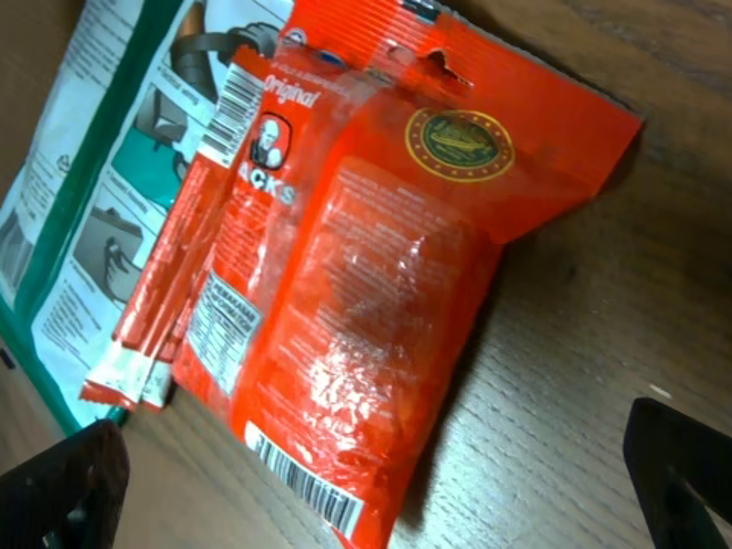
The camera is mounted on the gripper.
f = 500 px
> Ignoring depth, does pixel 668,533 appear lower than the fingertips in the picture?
Yes
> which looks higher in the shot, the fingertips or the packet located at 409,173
The packet located at 409,173
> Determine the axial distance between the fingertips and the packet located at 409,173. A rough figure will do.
2 in
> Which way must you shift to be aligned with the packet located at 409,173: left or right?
Right
